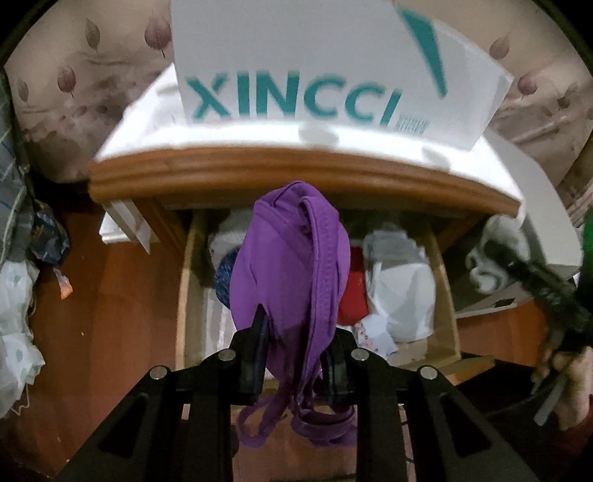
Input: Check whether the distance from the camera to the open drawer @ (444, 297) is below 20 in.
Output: yep
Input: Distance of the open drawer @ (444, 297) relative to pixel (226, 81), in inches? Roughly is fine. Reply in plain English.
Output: A string stretched from pixel (226, 81) to the open drawer @ (444, 297) would measure 14 in.
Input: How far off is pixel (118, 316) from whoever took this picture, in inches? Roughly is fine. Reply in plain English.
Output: Pixel (118, 316) sits 19 in from the camera.
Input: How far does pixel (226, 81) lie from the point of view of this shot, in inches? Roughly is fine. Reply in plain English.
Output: Pixel (226, 81) appears at a camera distance of 5 in.
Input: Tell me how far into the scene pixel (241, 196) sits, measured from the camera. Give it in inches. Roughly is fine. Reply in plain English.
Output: The camera is separated from pixel (241, 196) by 8 in.
